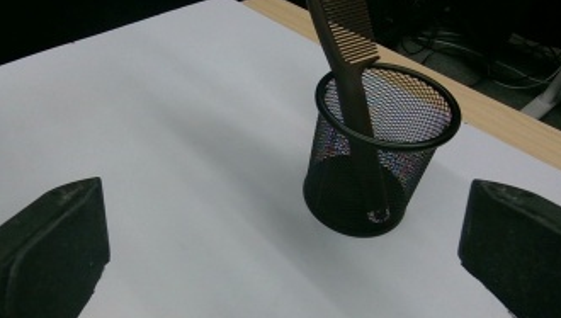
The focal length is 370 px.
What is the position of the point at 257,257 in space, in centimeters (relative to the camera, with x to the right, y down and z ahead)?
(-1.7, 7.1, 26.5)

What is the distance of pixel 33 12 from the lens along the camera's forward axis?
2.179 feet

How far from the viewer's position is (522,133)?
1.372 ft

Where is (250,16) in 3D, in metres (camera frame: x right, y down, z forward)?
(-0.043, -0.204, 0.530)

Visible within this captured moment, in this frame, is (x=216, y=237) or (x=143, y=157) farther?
(x=143, y=157)

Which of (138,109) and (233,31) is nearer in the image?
(138,109)

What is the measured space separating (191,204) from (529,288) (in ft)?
0.821

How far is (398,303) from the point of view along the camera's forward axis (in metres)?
0.250

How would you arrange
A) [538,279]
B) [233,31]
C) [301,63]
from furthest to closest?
1. [233,31]
2. [301,63]
3. [538,279]

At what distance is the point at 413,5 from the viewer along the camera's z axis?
1.802 meters

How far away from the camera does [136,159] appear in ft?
1.058

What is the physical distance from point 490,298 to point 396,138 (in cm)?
12.5

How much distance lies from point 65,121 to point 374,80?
29.1 centimetres

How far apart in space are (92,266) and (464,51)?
1.978 meters

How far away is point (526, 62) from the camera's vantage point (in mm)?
1752

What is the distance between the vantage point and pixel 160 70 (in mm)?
422

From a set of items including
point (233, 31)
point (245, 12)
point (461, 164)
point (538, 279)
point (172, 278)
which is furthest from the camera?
point (245, 12)

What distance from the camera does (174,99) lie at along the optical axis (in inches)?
15.18

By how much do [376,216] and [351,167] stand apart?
0.178 ft

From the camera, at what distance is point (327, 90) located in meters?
0.254

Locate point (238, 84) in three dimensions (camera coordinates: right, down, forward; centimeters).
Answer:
(-4.7, -8.3, 41.3)

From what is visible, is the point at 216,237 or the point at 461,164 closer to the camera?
the point at 216,237

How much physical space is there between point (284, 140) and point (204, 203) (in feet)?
0.338
